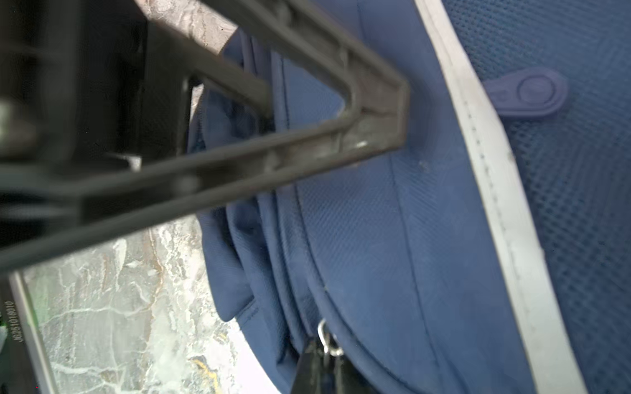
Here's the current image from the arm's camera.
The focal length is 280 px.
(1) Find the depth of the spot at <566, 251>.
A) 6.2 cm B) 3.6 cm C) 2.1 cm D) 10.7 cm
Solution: A
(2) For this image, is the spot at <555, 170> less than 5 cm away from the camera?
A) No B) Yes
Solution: A
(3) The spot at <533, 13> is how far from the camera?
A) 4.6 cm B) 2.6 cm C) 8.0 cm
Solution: C
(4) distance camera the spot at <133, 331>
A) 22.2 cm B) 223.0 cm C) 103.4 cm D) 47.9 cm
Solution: A
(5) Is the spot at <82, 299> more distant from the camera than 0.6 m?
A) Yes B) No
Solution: B
